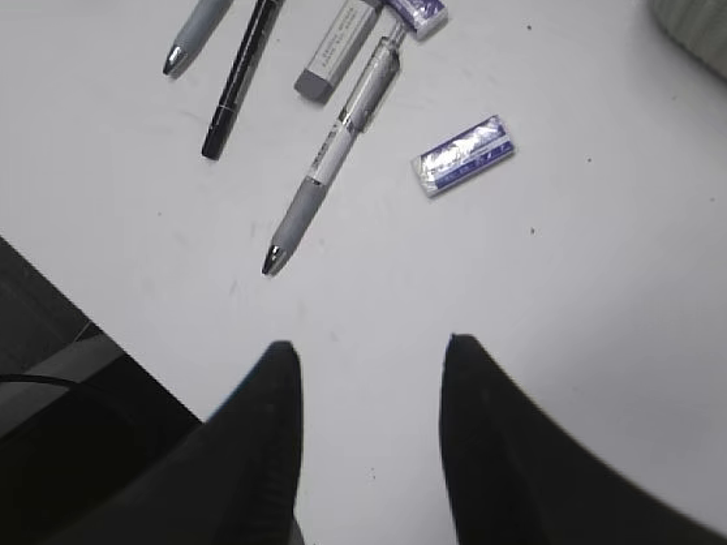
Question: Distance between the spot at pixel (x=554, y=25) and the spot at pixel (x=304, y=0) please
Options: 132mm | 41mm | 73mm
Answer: 132mm

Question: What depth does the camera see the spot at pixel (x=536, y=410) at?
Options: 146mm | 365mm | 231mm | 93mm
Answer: 93mm

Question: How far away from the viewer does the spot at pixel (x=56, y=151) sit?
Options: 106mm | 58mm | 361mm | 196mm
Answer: 361mm

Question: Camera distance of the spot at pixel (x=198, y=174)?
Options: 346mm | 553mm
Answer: 346mm

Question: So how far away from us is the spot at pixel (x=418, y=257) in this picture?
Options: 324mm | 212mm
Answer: 324mm

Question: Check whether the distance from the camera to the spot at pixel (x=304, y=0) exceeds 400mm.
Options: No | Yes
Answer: No

